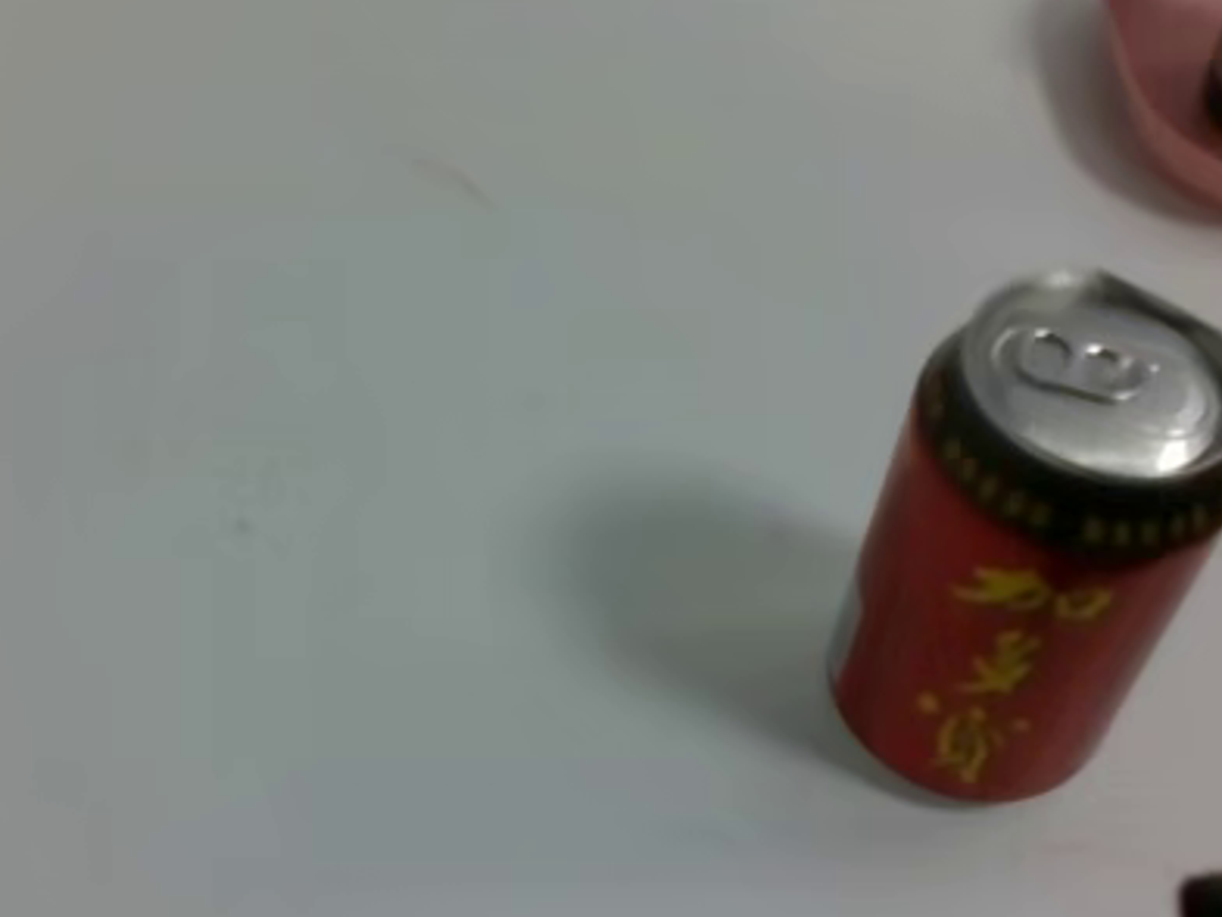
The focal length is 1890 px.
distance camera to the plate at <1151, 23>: 66.2 centimetres
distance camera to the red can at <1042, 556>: 37.4 centimetres
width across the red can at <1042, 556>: 6.3 centimetres
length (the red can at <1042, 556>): 12.6 centimetres
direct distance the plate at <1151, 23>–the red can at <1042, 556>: 35.7 centimetres
